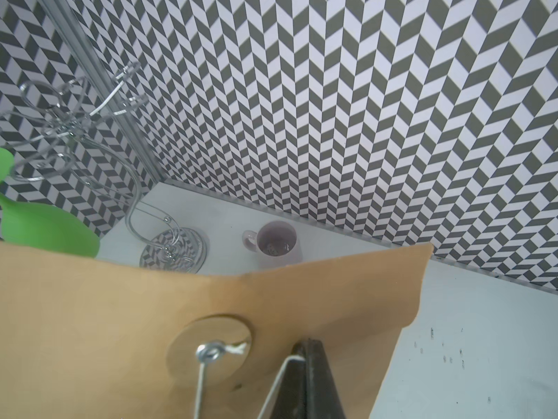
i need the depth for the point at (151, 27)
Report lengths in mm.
452 millimeters
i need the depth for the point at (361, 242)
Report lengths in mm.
569 millimeters
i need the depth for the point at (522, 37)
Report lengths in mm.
260 millimeters
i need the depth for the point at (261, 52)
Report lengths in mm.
397 millimeters
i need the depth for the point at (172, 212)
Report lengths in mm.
678 millimeters
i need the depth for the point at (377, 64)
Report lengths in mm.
339 millimeters
